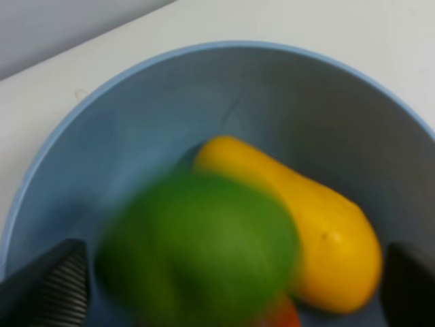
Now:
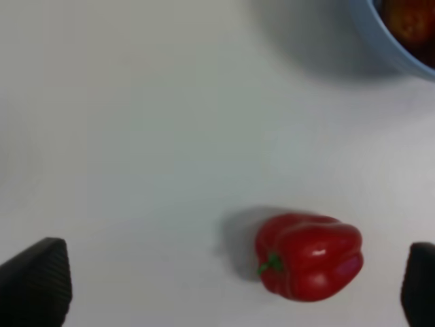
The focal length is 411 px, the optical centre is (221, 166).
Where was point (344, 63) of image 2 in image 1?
out of view
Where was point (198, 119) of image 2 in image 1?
out of view
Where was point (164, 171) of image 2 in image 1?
out of view
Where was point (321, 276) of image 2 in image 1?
out of view
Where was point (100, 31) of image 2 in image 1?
out of view
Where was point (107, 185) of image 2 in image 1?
out of view
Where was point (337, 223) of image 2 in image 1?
out of view
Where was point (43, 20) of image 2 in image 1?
out of view
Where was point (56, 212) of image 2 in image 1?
out of view
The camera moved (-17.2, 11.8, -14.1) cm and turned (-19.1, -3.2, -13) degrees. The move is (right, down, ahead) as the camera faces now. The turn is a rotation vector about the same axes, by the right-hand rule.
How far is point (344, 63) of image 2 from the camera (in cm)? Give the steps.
Same point in image 1: out of view, so can't triangulate
Depth by eye ≈ 37.2 cm
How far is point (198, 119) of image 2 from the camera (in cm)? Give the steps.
Same point in image 1: out of view, so can't triangulate
Depth by eye ≈ 36.1 cm
